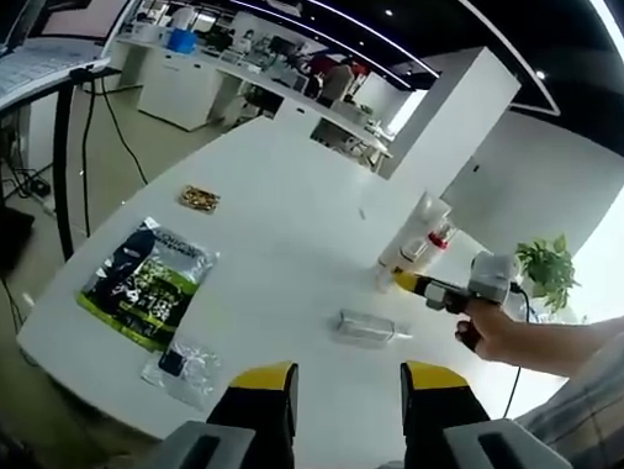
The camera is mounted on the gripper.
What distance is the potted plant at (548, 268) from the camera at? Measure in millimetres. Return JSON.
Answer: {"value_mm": 751}
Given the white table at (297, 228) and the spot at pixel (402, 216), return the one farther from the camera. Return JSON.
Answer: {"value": "spot at pixel (402, 216)"}
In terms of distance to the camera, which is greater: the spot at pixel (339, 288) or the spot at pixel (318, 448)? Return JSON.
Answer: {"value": "spot at pixel (339, 288)"}
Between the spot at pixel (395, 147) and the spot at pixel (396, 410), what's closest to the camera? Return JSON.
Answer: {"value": "spot at pixel (396, 410)"}
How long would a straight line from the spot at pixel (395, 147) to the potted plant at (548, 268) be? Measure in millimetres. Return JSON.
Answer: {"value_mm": 2389}
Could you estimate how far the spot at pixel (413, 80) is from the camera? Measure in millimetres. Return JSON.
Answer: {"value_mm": 4800}
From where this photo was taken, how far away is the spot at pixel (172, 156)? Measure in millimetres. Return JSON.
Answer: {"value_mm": 1795}
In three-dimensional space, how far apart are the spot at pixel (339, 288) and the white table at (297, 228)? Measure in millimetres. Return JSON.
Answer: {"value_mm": 140}
